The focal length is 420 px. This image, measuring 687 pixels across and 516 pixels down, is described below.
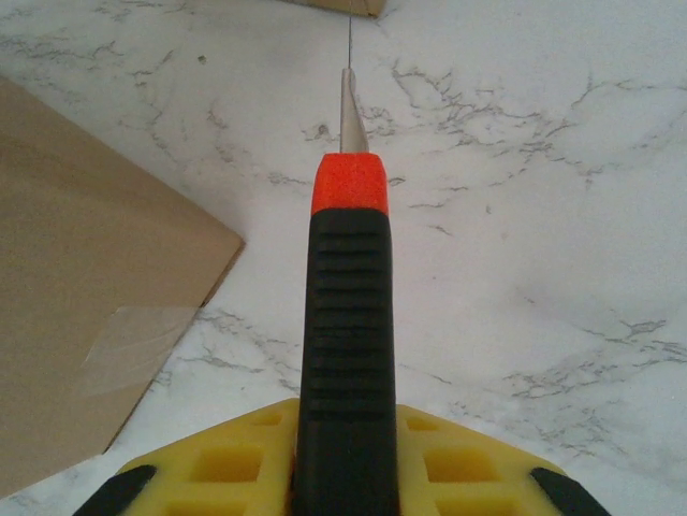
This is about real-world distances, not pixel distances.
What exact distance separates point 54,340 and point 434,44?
0.686ft

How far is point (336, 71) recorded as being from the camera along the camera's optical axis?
220mm

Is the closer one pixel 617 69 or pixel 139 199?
pixel 139 199

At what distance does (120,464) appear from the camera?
0.220 m

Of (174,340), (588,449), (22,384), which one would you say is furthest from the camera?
(174,340)

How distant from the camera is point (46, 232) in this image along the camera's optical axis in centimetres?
11.1

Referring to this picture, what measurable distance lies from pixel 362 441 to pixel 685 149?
0.213 m

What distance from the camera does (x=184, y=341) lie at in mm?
221

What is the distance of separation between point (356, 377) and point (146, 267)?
12.4cm

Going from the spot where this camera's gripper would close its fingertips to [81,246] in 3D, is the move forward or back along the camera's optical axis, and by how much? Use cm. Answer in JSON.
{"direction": "forward", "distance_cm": 3.0}

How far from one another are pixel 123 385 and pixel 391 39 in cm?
21.4

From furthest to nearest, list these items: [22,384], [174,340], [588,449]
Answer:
1. [174,340]
2. [588,449]
3. [22,384]

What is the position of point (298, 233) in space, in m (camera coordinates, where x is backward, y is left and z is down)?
(-0.215, 0.023, -0.014)

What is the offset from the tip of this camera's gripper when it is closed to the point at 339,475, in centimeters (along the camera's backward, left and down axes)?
(3.8, 0.1, -0.8)

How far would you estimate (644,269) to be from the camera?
0.611 ft

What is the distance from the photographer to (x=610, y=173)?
19.2cm

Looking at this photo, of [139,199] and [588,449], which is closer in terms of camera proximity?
[139,199]

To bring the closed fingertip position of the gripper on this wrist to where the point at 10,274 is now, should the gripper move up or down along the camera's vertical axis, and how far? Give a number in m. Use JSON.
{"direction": "up", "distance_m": 0.033}

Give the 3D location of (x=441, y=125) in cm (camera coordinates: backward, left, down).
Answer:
(-20.8, -4.9, -6.7)

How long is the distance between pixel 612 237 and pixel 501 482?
0.163 meters

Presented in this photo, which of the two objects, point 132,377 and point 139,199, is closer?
point 139,199

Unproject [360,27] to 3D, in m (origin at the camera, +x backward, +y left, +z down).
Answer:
(-0.220, -0.009, -0.123)

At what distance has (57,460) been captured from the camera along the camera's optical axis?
0.176 meters

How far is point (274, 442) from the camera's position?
0.242 feet

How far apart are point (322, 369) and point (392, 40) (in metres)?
0.204

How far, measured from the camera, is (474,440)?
76 millimetres

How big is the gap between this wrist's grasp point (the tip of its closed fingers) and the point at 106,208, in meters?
0.093
